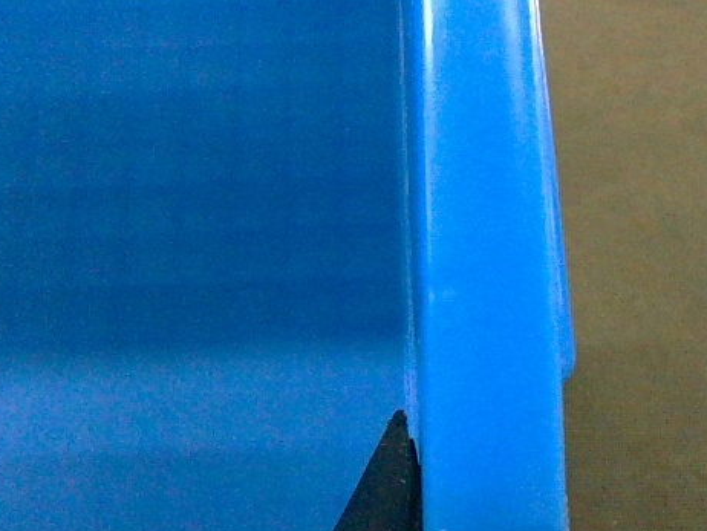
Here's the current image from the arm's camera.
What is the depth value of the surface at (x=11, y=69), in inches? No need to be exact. 11 in
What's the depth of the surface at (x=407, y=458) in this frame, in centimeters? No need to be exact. 8 cm
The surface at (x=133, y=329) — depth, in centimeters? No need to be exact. 24 cm
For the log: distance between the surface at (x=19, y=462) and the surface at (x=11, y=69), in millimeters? 163 mm
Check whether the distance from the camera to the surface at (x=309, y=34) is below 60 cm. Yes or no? yes
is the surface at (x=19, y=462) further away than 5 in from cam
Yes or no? yes
